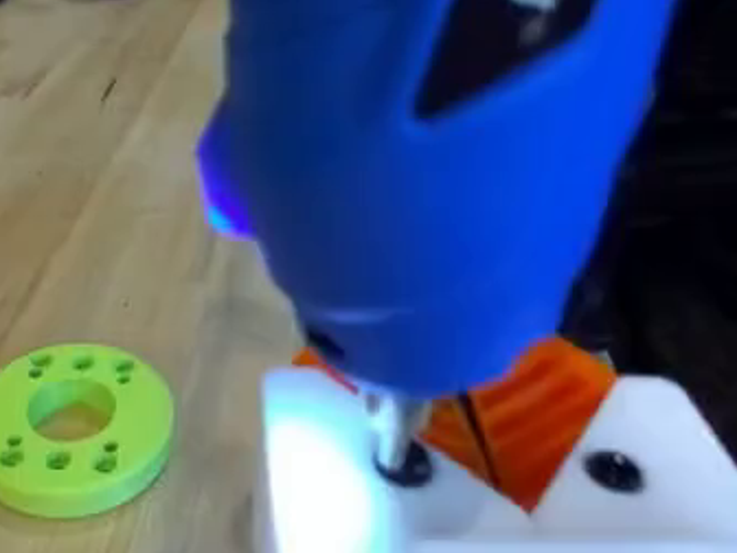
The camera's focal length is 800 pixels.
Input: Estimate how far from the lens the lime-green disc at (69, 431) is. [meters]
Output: 0.339 m
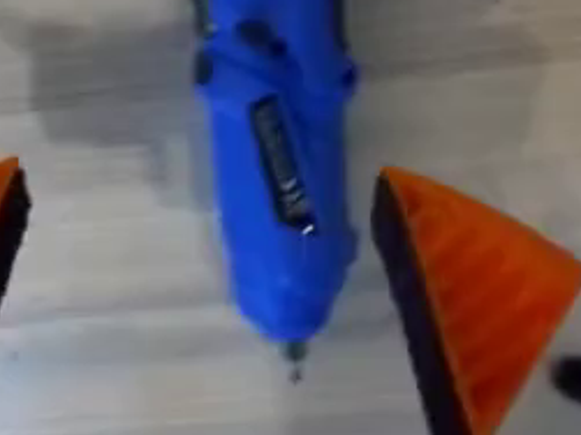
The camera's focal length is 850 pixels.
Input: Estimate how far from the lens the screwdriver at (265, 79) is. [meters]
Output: 0.271 m
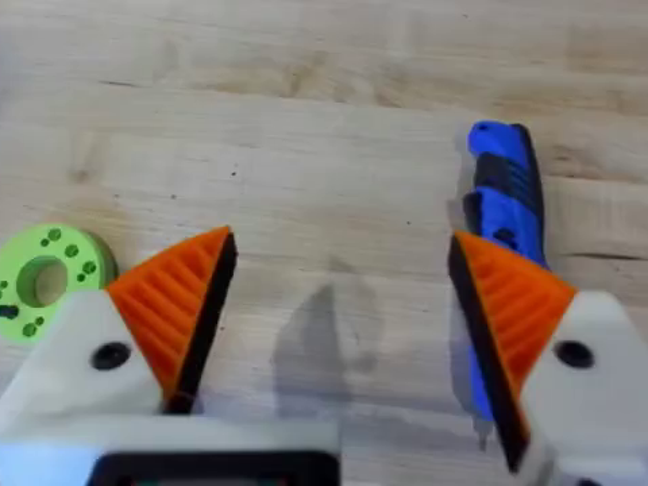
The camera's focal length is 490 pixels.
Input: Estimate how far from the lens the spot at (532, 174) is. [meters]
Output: 0.336 m
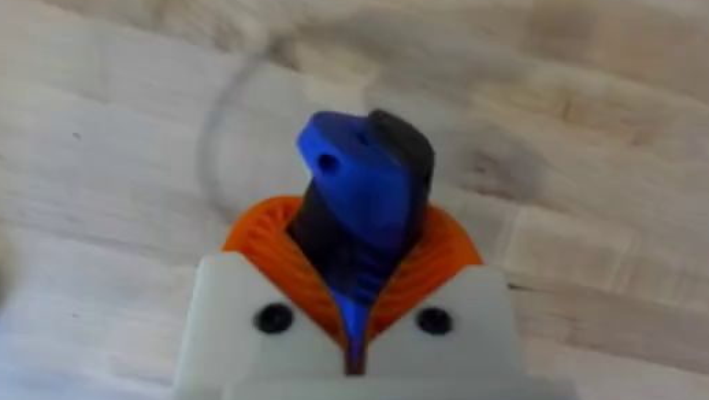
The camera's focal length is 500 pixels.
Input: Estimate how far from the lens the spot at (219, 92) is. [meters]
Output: 0.305 m
